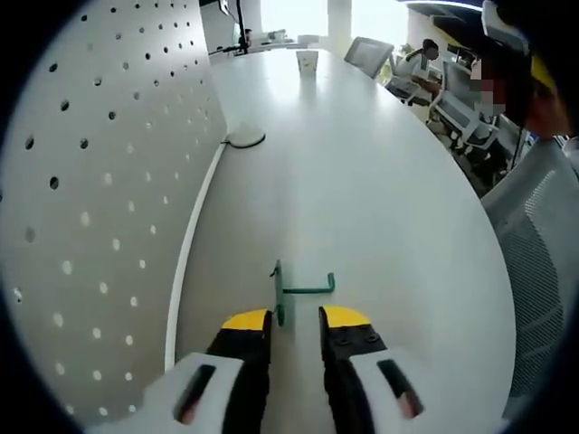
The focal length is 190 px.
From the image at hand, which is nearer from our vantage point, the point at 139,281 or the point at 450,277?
the point at 139,281

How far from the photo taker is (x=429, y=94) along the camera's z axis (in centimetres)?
120.1

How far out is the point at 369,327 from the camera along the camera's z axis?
7.7 cm

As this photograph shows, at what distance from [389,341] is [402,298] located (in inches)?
1.36

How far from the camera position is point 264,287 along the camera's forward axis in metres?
0.134

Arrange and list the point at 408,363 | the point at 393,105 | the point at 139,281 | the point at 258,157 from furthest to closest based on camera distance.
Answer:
the point at 393,105 → the point at 258,157 → the point at 139,281 → the point at 408,363

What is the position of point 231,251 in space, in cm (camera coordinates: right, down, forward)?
(-5.1, 2.5, 15.1)

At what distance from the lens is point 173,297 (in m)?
0.121

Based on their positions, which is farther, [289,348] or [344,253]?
[344,253]

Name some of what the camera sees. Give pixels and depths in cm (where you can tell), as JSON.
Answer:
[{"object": "green hook", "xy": [291, 290], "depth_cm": 13.0}, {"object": "cable", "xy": [243, 146]}, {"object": "white table", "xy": [380, 190], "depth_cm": 18.1}, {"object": "mesh chair", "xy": [543, 253]}, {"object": "white pegboard", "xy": [99, 199]}, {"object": "paper cup", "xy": [307, 61], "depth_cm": 41.9}]

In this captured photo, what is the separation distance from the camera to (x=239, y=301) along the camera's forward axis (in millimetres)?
128

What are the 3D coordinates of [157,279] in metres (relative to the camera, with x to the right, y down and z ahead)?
(-0.096, 0.042, 0.107)

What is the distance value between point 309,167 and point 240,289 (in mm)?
142

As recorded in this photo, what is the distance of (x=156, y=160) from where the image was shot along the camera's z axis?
107 mm

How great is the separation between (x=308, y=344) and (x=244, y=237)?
99mm

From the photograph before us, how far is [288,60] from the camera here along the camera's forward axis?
2.221 ft

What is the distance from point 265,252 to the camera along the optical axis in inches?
5.90

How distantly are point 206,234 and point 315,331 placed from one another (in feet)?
0.399
